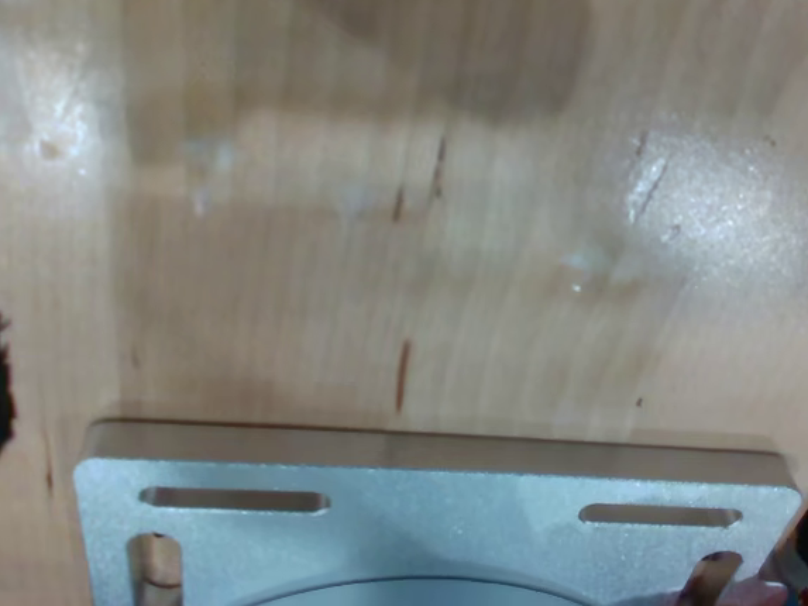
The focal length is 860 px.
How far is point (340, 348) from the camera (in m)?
0.119
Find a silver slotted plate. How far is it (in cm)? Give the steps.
Position in the image: (284, 517)
Edges: (81, 513), (793, 513)
Size in pixels = 793 - 81 = 712 px
True size ≈ 10.9 cm
Distance from the camera = focal length · true size / size in pixels = 860 · 10.9 / 712 = 13.2 cm
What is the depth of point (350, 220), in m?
0.107
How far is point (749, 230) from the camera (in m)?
0.113
